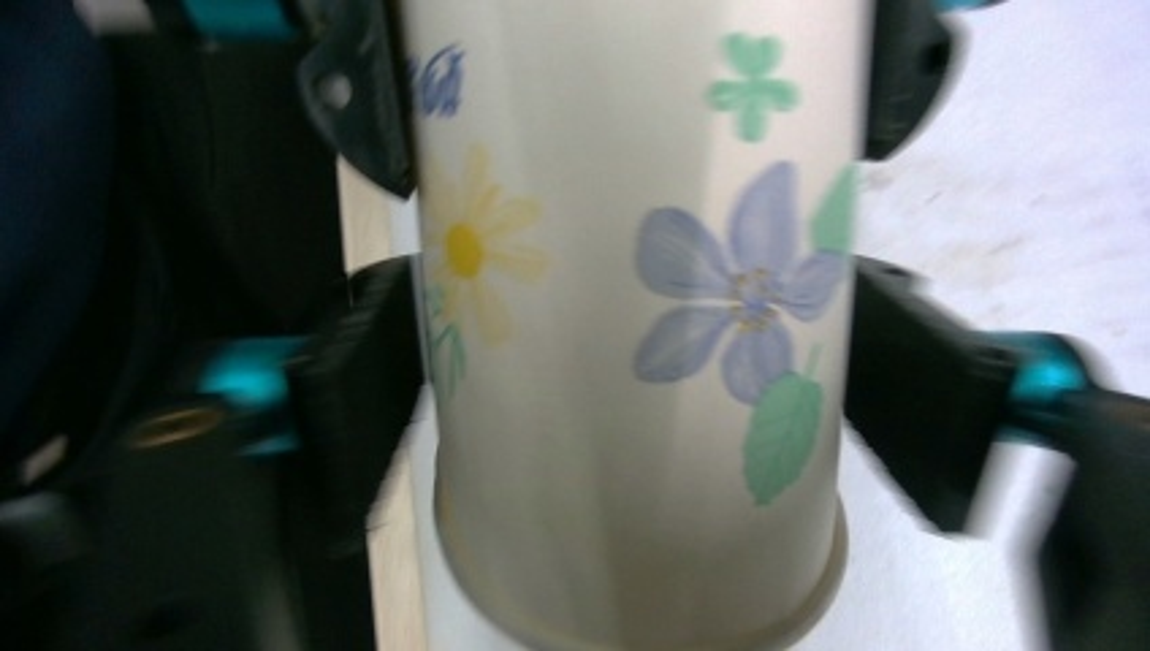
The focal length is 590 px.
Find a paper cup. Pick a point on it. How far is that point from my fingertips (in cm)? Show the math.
Where the fingertips would meet: at (621, 359), depth: about 11.2 cm
Paper cup: at (641, 126), depth: about 6.4 cm
Forward = object depth - fingertip depth = 6.4 - 11.2 = -4.8 cm
Right of the fingertips: about -0.1 cm
Down from the fingertips: about -2.8 cm
Distance = sqrt(forward^2 + right^2 + down^2) = sqrt((-4.8)^2 + (-0.1)^2 + (-2.8)^2) = 5.6 cm
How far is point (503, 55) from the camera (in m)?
0.065
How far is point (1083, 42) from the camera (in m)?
0.218
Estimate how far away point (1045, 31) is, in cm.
21.8
